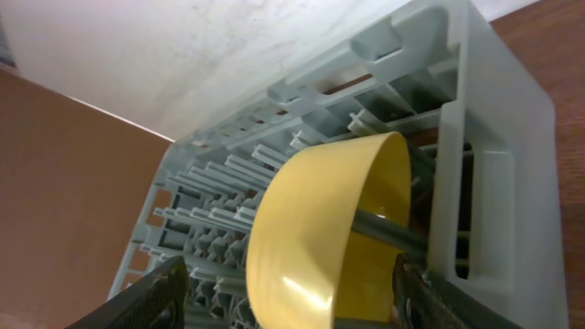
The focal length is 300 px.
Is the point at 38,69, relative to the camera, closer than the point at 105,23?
No

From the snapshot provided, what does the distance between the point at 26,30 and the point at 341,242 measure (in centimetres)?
54.2

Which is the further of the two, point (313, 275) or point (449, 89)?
point (449, 89)

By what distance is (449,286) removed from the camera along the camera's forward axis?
70 mm

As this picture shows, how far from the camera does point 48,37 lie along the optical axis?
41.4 cm

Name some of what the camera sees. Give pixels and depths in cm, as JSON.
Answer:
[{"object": "yellow bowl", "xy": [311, 247], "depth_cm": 11.4}]

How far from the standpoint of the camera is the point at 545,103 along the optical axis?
16.6 cm

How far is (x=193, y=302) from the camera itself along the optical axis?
38.7cm

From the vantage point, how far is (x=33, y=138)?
1.873ft

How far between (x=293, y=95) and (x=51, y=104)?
593 millimetres

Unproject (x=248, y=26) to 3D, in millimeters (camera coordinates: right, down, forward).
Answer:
(-46, -142, 303)

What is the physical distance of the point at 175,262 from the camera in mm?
87

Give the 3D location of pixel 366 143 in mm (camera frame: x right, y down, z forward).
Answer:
(34, -10, 135)

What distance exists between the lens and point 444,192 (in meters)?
0.102

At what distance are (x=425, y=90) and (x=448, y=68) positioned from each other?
3.0 centimetres

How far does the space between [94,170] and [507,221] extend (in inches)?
27.95

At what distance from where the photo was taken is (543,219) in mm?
141

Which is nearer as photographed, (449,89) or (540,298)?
(540,298)
